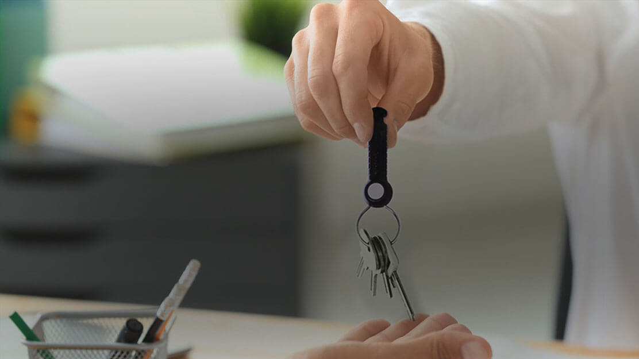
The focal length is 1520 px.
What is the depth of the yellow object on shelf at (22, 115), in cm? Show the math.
Edge pixels: (28, 86), (24, 143)
Physical span ≈ 11.0 cm
Apparent span = √((28 - 24)² + (143 - 86)²) = 57 px
Distance = focal length · physical span / apparent span = 1520 · 11.0 / 57 = 293.3 cm
